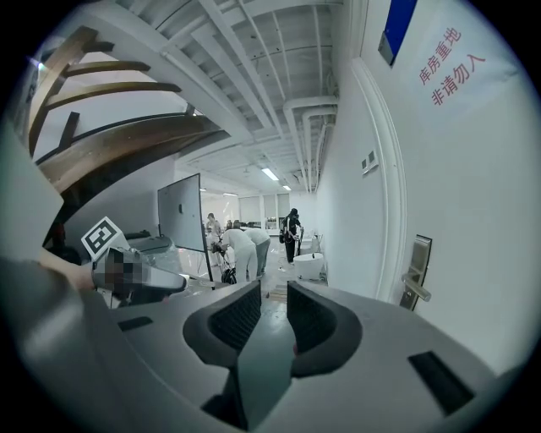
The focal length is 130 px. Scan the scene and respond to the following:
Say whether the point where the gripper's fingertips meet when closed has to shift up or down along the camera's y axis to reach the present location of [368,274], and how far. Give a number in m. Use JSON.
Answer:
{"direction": "down", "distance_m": 0.286}

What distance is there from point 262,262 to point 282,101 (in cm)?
287.1

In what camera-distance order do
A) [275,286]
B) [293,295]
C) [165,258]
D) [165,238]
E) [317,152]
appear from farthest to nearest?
[275,286] > [317,152] > [165,238] > [165,258] > [293,295]

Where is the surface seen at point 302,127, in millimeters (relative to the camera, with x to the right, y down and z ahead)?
(379, -1113, 1345)

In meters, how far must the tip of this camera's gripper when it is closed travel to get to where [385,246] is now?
0.60

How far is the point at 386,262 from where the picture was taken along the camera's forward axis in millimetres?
416

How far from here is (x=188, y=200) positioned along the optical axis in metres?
1.38

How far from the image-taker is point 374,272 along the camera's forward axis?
1.818 feet

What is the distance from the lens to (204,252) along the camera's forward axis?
134.0 cm

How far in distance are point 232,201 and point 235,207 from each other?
10.03 inches

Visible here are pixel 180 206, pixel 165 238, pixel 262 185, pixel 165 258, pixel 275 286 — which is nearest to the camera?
pixel 165 258

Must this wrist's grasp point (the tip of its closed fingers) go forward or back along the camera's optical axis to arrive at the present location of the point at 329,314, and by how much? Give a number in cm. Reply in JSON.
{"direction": "back", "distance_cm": 5.0}

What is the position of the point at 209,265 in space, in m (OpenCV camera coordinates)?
(-0.721, 0.546, 1.355)

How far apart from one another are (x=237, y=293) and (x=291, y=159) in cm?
333.7

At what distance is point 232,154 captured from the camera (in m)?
2.54

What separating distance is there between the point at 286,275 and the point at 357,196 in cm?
256.9

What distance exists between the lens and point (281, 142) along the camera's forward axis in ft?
7.33

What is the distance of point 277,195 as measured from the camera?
177.84 inches

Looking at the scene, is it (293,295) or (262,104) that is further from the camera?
(262,104)

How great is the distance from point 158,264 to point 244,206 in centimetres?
407.5

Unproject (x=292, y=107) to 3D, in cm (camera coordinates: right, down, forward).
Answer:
(20.6, -104.7, 97.9)

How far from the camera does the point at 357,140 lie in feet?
2.21

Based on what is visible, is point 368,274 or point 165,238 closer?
point 368,274

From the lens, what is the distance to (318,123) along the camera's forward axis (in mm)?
1403

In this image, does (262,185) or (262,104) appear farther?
(262,185)

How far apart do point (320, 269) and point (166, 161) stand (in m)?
3.80

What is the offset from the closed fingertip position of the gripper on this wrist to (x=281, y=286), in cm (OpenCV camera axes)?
(20.4, 129.4, 224.7)
